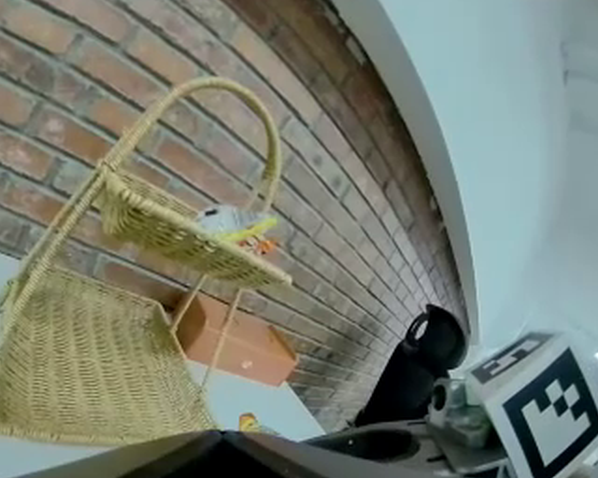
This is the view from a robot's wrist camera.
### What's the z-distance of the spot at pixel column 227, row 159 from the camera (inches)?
19.8

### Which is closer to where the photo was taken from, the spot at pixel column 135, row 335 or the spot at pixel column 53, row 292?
spot at pixel column 53, row 292

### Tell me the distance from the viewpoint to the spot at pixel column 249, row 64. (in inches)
18.5

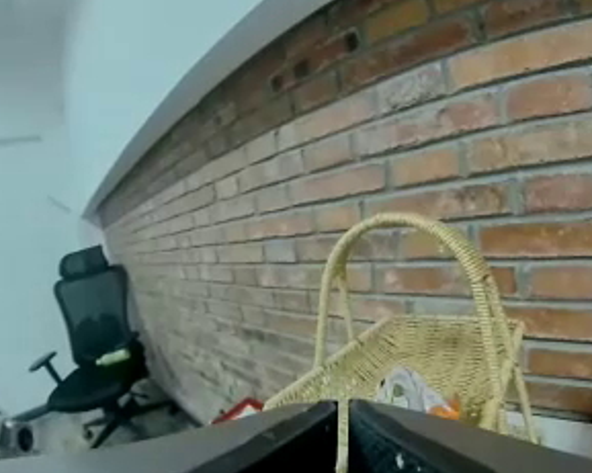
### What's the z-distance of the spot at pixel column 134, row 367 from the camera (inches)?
65.9

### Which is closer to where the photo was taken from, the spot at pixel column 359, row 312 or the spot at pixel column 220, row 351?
spot at pixel column 359, row 312

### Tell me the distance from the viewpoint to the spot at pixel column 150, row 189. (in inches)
50.5

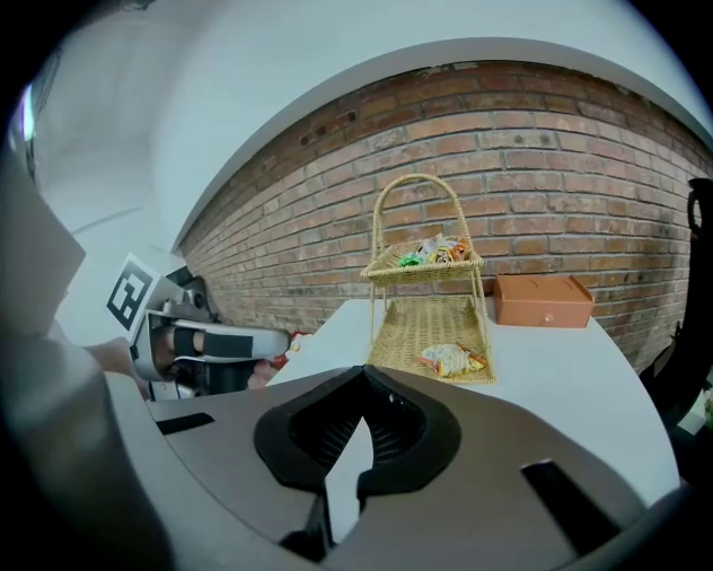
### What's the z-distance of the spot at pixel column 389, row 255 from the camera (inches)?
13.4

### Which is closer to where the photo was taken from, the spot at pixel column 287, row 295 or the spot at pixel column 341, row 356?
spot at pixel column 341, row 356

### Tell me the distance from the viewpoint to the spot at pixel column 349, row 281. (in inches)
25.8

